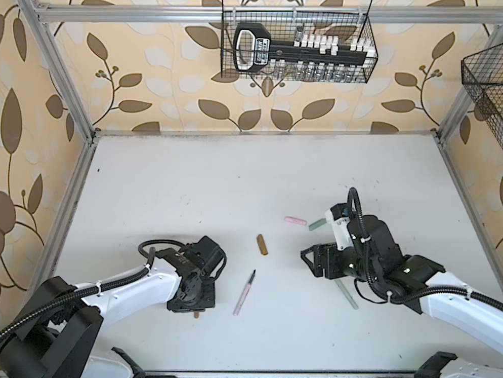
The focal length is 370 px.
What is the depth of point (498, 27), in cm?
95.0
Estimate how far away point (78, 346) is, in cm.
42.6
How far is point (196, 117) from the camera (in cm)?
121.2
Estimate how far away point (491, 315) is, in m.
0.495
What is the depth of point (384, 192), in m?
1.086
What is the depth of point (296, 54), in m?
0.852
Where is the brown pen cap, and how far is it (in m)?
(263, 248), 0.961 m
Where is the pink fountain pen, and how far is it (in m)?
(244, 296), 0.883 m
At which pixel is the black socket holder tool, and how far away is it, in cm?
(304, 57), 85.5 cm
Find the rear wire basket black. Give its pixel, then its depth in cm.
(267, 37), 82.8 cm
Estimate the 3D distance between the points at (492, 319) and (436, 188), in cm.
65.2
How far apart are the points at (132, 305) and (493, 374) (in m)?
0.551
